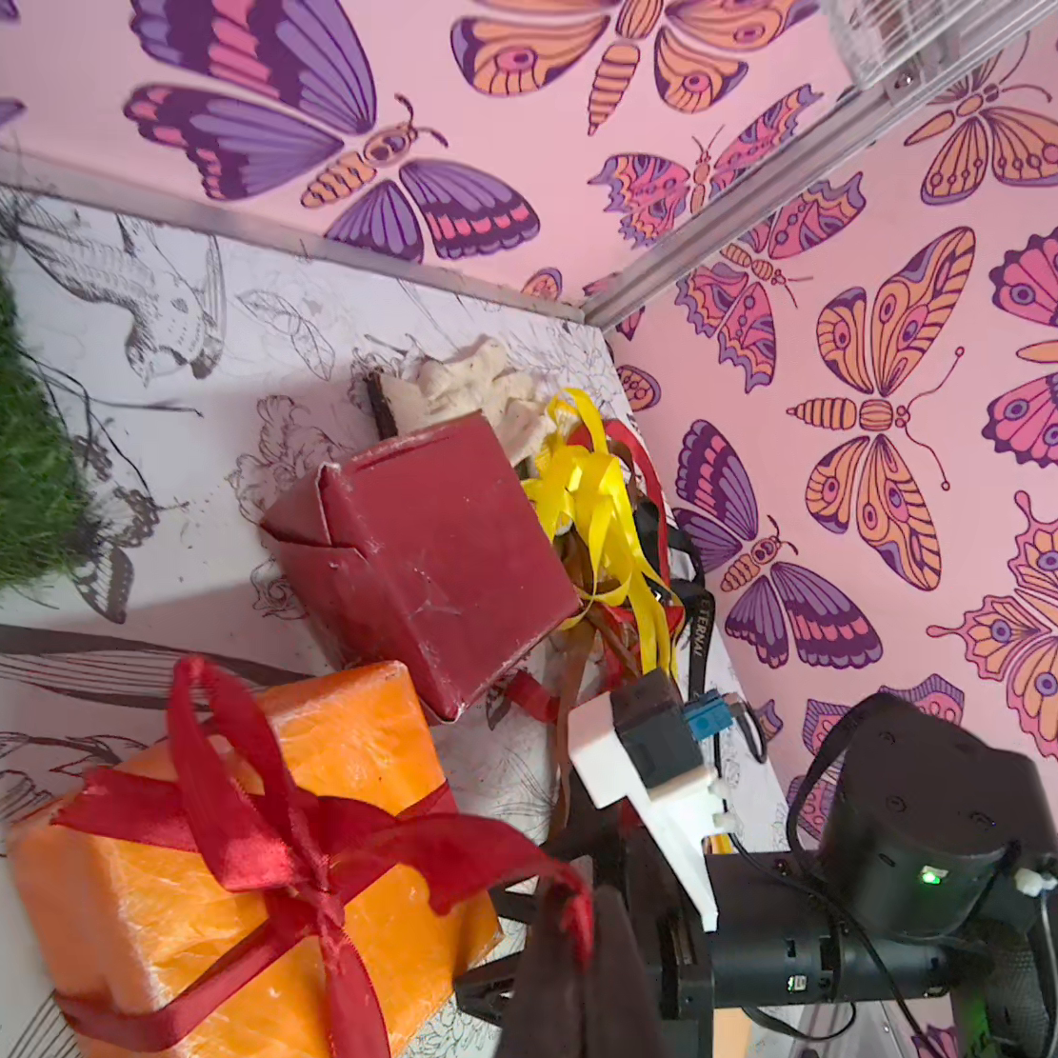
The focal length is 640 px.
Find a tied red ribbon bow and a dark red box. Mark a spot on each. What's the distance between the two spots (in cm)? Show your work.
Tied red ribbon bow: pixel (282, 843), depth ~ 20.0 cm
Dark red box: pixel (421, 565), depth ~ 32.7 cm
Gap across the image ~ 8.1 cm
Depth gap = 32.7 - 20.0 = 12.7 cm
Straight-line distance = sqrt(gap across the image**2 + depth gap**2) = sqrt(8.1**2 + 12.7**2) = 15.1 cm
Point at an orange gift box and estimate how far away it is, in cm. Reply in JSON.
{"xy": [135, 918], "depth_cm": 18.9}
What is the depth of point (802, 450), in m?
0.72
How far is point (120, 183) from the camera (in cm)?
36.4
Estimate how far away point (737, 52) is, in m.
0.51
